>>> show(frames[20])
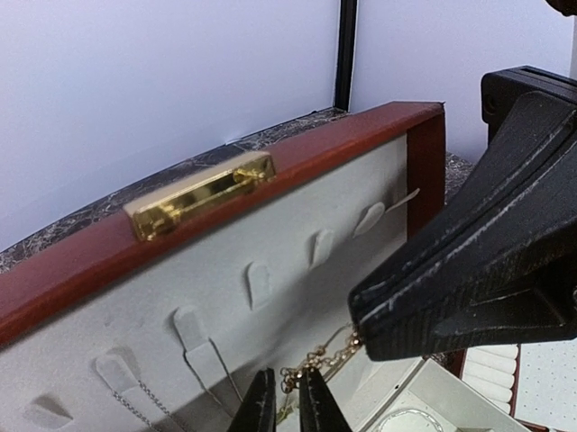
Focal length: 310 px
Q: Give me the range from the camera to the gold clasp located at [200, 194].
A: approximately 58 mm
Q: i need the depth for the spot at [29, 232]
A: approximately 390 mm
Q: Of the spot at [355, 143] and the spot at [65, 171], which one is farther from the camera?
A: the spot at [65, 171]
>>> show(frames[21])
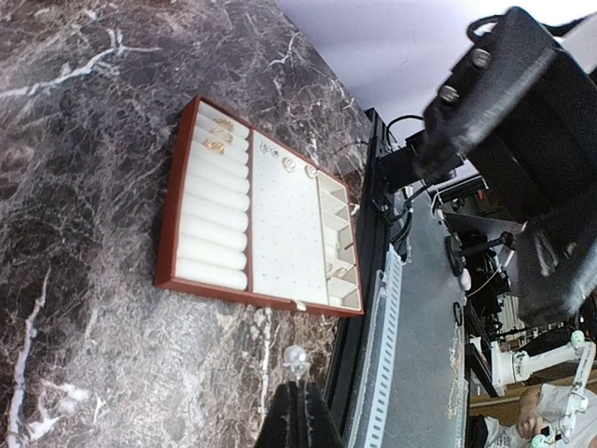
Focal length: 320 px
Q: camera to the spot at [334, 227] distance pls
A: approximately 333 mm
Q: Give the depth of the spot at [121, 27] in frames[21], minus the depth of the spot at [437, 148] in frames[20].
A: 99 mm
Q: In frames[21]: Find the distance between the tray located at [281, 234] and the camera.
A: approximately 262 mm
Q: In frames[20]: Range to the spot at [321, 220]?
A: approximately 105 mm
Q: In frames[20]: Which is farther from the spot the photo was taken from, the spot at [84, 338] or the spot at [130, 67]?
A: the spot at [130, 67]
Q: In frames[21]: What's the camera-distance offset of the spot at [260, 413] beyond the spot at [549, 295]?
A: approximately 149 mm
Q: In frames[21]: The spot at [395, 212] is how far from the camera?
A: approximately 532 mm
